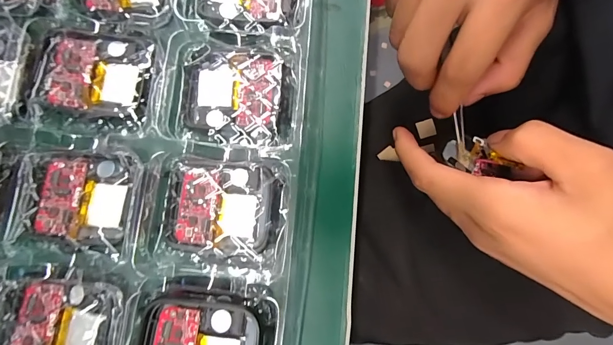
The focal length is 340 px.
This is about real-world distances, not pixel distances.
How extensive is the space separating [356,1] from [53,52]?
0.445 feet

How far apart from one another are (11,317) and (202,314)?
2.93 inches

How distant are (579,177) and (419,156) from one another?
7.5cm

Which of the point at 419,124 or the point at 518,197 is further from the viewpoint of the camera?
the point at 419,124

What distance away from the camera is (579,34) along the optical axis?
0.283m

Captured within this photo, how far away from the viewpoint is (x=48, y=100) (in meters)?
0.140

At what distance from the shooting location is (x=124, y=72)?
147mm

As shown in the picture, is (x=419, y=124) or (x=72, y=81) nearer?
(x=72, y=81)

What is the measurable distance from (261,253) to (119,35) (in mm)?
111

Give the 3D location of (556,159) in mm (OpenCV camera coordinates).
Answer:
(122, -6, 166)

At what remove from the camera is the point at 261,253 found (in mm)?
134

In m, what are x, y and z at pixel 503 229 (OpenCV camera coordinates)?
(0.098, 0.028, 0.169)

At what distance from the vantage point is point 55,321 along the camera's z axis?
5.16 inches

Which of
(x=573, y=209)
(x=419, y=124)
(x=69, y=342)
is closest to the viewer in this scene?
(x=69, y=342)

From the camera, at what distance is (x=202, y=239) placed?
0.441ft

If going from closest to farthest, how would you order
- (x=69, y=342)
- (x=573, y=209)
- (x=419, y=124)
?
(x=69, y=342) → (x=573, y=209) → (x=419, y=124)

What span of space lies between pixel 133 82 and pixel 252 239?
86 mm

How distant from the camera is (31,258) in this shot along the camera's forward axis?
5.15 inches

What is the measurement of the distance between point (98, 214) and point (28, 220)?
2.6 centimetres

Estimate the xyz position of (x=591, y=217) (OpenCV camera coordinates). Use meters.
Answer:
(0.127, 0.020, 0.151)

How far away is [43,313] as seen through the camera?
0.130 meters

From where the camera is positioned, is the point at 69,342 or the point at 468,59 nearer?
the point at 69,342

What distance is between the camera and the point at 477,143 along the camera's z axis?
0.704ft
